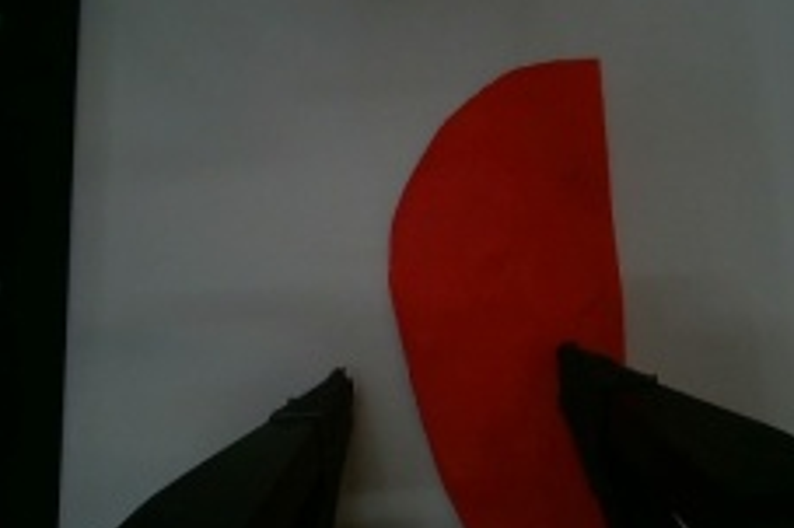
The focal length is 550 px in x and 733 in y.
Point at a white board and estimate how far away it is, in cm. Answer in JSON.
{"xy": [208, 162], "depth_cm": 15.7}
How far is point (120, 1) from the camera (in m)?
0.161
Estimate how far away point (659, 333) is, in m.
0.155
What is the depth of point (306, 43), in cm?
16.1
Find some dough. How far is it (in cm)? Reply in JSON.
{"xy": [526, 302], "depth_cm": 15.0}
